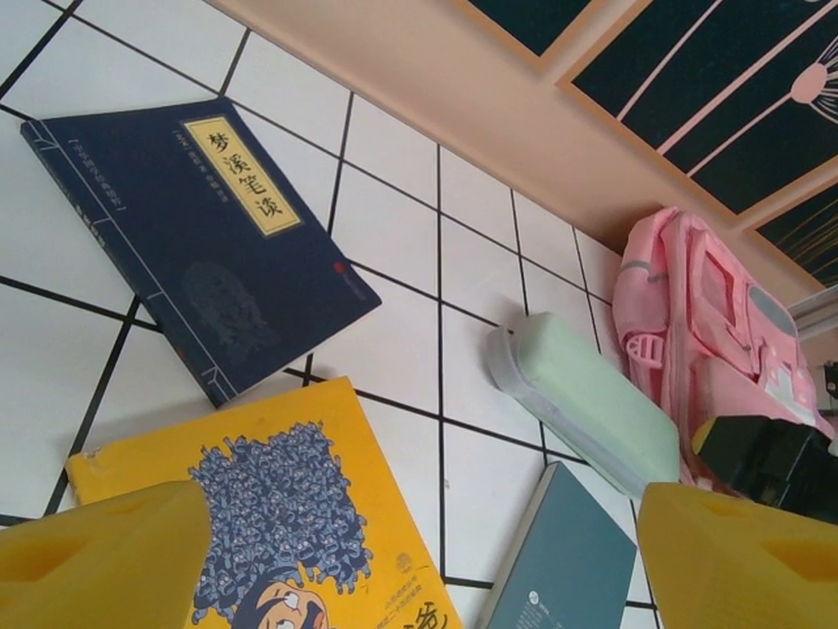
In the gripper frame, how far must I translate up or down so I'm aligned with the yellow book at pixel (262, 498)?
Down: 11.5 cm
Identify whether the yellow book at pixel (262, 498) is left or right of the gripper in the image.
Left
